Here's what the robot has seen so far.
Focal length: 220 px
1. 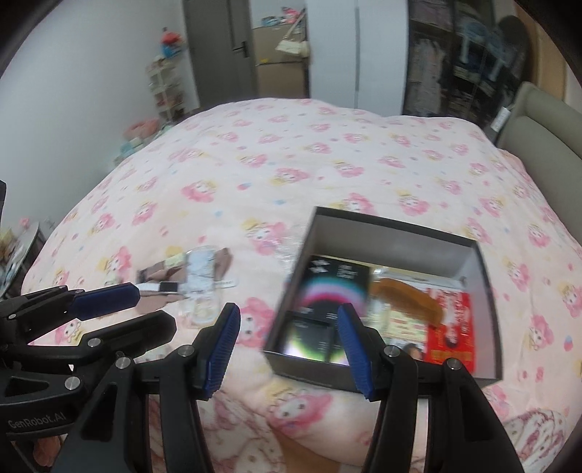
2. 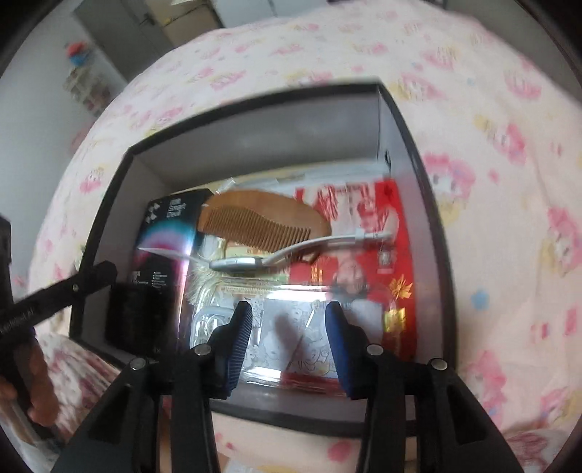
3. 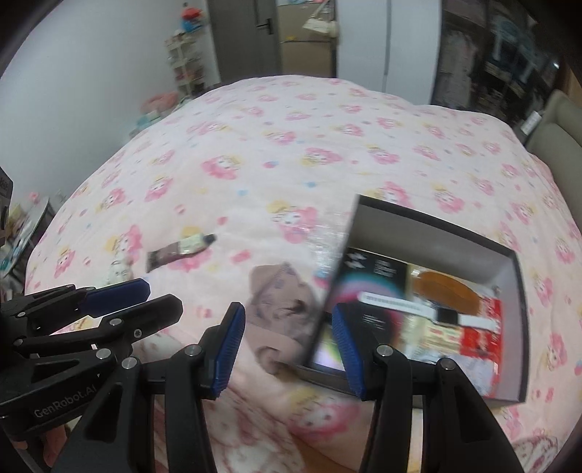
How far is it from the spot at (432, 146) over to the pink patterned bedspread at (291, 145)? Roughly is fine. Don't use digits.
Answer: Forty-six centimetres.
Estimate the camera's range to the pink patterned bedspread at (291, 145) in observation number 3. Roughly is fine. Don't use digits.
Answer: Fifty-five centimetres.
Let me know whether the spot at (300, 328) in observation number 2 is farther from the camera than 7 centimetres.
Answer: Yes.
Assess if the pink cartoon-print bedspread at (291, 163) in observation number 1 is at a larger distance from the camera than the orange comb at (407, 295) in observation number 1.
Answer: Yes.
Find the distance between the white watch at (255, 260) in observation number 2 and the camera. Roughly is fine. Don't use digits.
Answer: Seventeen centimetres.
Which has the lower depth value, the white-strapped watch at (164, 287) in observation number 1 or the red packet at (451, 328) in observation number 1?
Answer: The red packet.
